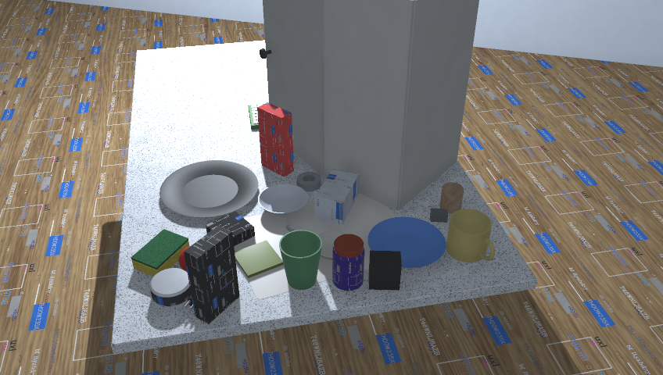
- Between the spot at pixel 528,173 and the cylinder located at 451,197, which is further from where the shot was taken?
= spot at pixel 528,173
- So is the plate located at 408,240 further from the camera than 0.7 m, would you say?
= yes
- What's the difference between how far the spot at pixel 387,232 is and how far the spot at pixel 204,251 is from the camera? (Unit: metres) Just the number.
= 0.30
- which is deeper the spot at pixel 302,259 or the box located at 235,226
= box located at 235,226
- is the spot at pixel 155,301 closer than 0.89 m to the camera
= no
